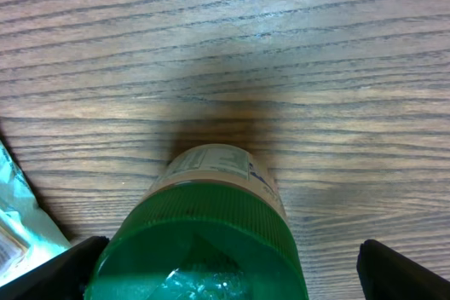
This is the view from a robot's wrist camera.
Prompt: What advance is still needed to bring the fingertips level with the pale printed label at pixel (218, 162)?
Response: approximately 2.9 centimetres

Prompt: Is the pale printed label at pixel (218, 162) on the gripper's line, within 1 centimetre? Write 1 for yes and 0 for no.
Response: 0

